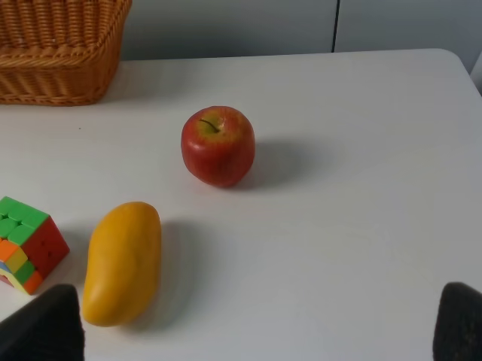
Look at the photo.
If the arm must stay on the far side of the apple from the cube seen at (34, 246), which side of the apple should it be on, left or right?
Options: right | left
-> right
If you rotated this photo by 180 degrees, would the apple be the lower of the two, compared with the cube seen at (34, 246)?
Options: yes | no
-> yes
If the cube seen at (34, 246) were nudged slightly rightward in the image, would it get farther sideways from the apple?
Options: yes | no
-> no
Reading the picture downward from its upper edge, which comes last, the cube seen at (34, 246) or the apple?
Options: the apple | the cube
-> the cube
